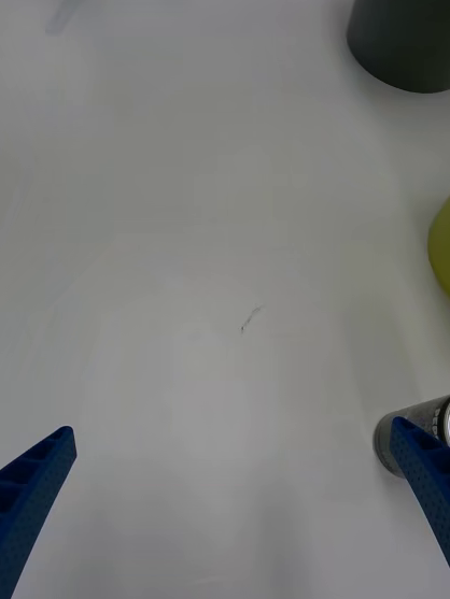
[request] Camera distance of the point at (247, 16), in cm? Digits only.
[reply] 50.1
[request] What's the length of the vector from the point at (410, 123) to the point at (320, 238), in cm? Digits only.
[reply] 19.3
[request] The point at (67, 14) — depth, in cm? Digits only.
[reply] 44.8
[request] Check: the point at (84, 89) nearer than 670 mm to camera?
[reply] Yes.
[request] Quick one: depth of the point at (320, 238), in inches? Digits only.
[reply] 15.5
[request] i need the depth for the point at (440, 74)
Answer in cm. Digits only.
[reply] 46.4
